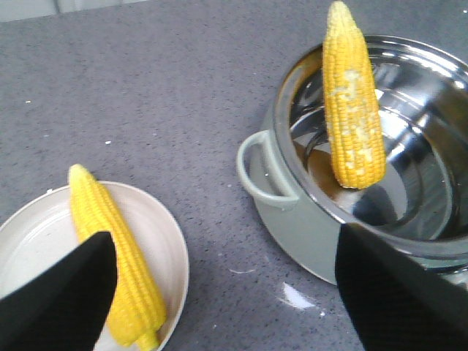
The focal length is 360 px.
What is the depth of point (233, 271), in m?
0.382
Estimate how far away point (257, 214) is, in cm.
41.7
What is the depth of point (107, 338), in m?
0.332
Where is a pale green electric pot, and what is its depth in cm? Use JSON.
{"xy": [414, 208], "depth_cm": 38.4}
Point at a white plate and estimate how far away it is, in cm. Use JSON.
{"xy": [38, 235], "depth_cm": 37.2}
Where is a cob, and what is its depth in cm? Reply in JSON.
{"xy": [352, 104], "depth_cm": 33.5}
